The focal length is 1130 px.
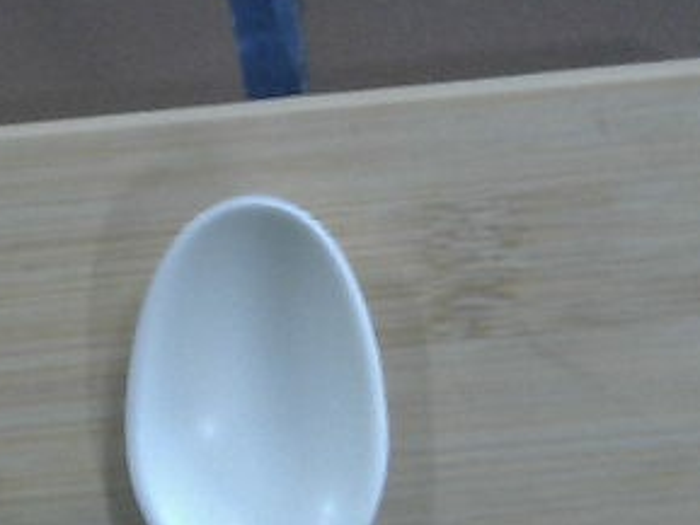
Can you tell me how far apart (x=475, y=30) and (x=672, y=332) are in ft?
0.168

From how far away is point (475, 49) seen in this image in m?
0.169

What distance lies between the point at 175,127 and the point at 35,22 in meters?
0.029

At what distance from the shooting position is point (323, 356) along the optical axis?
0.486ft

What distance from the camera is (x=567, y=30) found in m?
0.171

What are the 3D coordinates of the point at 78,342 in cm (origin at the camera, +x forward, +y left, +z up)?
(15.0, 3.7, -1.1)

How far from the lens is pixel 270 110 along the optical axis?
0.503 feet

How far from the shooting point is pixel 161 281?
14.5 centimetres

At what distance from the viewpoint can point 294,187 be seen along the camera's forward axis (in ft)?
0.504

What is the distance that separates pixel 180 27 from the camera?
0.534 ft

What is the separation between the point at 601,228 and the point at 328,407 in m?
0.046

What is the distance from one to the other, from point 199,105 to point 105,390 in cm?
4.4

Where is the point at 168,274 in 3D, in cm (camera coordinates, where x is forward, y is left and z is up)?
(14.5, 2.3, -0.2)

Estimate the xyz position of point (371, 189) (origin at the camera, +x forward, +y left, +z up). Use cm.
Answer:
(15.5, -0.3, 1.0)

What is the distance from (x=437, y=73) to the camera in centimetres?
16.9

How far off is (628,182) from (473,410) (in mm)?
38

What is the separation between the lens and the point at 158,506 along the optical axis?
0.471ft
